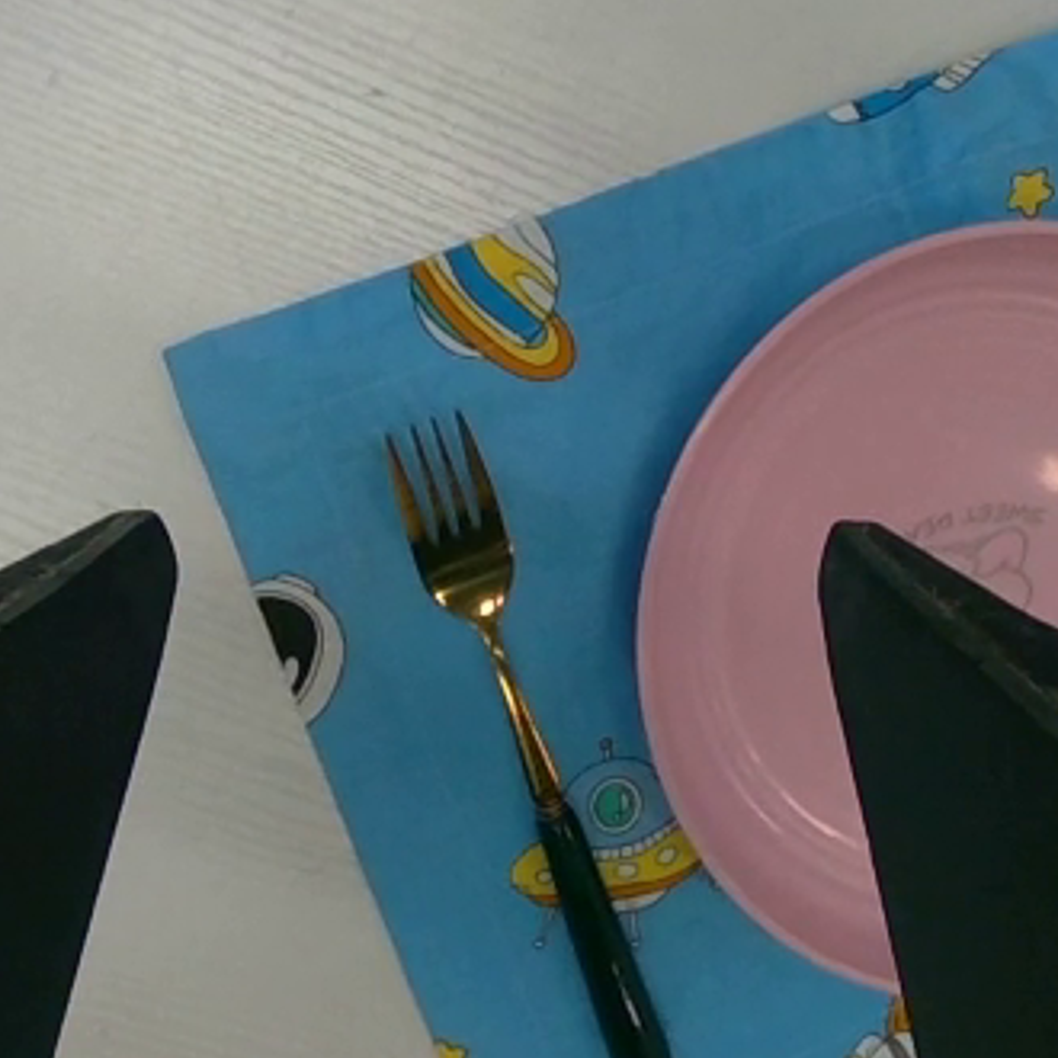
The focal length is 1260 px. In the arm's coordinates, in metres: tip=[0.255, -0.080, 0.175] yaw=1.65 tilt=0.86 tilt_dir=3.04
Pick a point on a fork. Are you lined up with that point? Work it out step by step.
Fork: pixel (460, 540)
Spot straight below the gripper: (393, 441)
Gap right in the picture ≈ 0.016 m
Gap up in the picture ≈ -0.024 m
Picture right, in the arm's axes = (cos(yaw), sin(yaw)) = (cos(1.65), sin(1.65)) = (-0.079, 0.997)
Picture up, in the arm's axes = (-sin(yaw), cos(yaw)) = (-0.997, -0.079)
Move = gap right * picture right + gap up * picture up = 0.016 * (-0.079, 0.997) + (-0.024) * (-0.997, -0.079) = (0.023, 0.018) m
Target = tip + move = (0.255, -0.080) + (0.023, 0.018) = (0.278, -0.062) m
Length of the move = sqrt(0.023^2 + 0.018^2) = 0.029 m
Lined up (within 0.02 m)? 0.029 >= 0.02, so no
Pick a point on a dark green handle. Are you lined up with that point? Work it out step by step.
Dark green handle: pixel (623, 1005)
Spot straight below the gripper: (393, 441)
Gap right in the picture ≈ 0.058 m
Gap up in the picture ≈ -0.146 m
Picture right, in the arm's axes = (cos(yaw), sin(yaw)) = (cos(1.65), sin(1.65)) = (-0.079, 0.997)
Picture up, in the arm's axes = (-sin(yaw), cos(yaw)) = (-0.997, -0.079)
Move = gap right * picture right + gap up * picture up = 0.058 * (-0.079, 0.997) + (-0.146) * (-0.997, -0.079) = (0.141, 0.069) m
Target = tip + move = (0.255, -0.080) + (0.141, 0.069) = (0.396, -0.011) m
Length of the move = sqrt(0.141^2 + 0.069^2) = 0.157 m
Lined up (within 0.02 m)? 0.157 >= 0.02, so no
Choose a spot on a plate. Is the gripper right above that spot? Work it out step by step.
Plate: pixel (1043, 399)
Spot straight below the gripper: (393, 441)
Gap right in the picture ≈ 0.169 m
Gap up in the picture ≈ 0.010 m
Picture right, in the arm's axes = (cos(yaw), sin(yaw)) = (cos(1.65), sin(1.65)) = (-0.079, 0.997)
Picture up, in the arm's axes = (-sin(yaw), cos(yaw)) = (-0.997, -0.079)
Move = gap right * picture right + gap up * picture up = 0.169 * (-0.079, 0.997) + 0.010 * (-0.997, -0.079) = (-0.023, 0.168) m
Target = tip + move = (0.255, -0.080) + (-0.023, 0.168) = (0.232, 0.088) m
Length of the move = sqrt((-0.023)^2 + 0.168^2) = 0.170 m
Lined up (within 0.02 m)? 0.170 >= 0.02, so no
